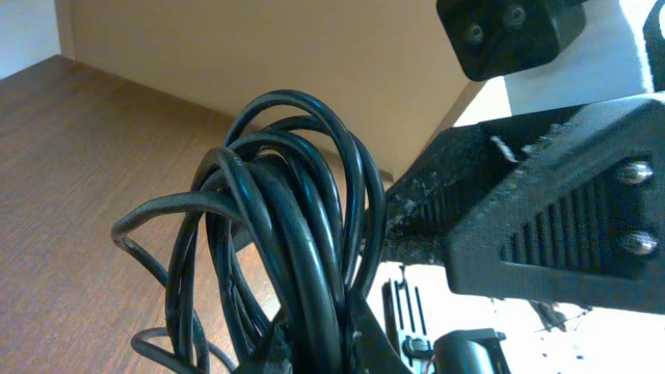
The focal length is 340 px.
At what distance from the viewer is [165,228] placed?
50.2cm

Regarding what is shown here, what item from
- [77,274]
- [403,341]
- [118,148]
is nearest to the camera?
[77,274]

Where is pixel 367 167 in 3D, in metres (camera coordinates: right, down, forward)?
(0.011, -0.007, 0.113)

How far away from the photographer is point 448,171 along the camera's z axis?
13.7cm

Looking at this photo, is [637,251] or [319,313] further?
[637,251]

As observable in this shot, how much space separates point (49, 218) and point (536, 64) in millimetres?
560

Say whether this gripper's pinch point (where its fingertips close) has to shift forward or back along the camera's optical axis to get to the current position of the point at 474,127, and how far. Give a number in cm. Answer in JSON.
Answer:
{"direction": "forward", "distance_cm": 5.2}

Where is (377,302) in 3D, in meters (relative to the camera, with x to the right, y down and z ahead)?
(0.073, 0.189, 0.554)

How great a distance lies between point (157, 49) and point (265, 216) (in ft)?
2.555

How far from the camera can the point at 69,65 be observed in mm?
698

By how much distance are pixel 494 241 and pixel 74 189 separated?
58.3cm

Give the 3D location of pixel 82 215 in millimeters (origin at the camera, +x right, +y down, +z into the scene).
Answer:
(-349, 39, 465)

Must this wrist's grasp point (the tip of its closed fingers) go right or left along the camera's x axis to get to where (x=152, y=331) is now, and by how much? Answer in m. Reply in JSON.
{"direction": "left", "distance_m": 0.197}

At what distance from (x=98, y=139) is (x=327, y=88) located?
1.467 ft

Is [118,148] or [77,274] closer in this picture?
[77,274]

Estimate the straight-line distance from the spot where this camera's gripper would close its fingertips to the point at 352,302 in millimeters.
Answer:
15

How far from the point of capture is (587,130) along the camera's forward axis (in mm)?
94

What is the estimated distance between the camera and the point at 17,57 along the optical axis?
614 millimetres

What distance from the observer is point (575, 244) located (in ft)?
0.313

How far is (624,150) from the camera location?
0.091 metres

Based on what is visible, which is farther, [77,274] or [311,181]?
[77,274]

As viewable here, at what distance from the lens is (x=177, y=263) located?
140mm

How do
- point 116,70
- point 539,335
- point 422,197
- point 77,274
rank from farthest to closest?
point 116,70 > point 77,274 > point 539,335 > point 422,197

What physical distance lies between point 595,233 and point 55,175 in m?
0.631

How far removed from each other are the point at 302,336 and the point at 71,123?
0.697 metres

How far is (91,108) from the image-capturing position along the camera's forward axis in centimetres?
63.0

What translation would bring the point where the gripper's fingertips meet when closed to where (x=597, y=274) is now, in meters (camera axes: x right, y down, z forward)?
(0.077, -0.009, 0.000)
